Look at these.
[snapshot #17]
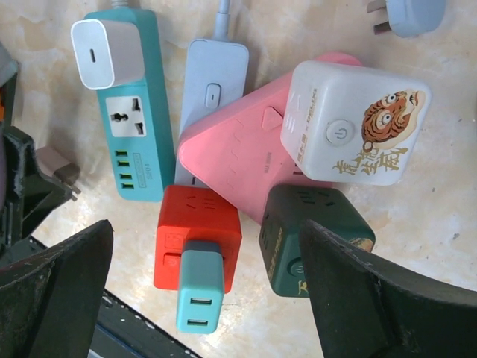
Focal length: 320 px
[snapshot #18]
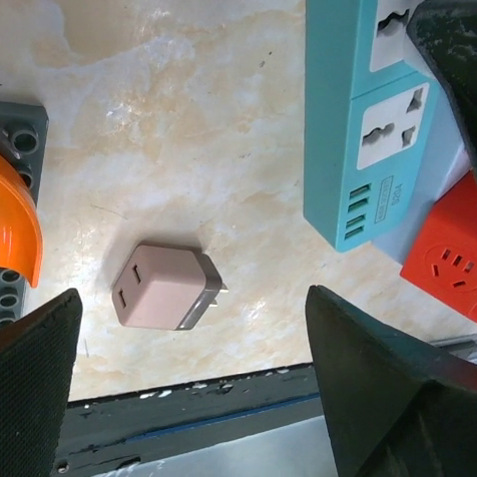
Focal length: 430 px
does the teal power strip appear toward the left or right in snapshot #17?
left

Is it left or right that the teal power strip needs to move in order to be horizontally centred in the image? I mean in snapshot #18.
left

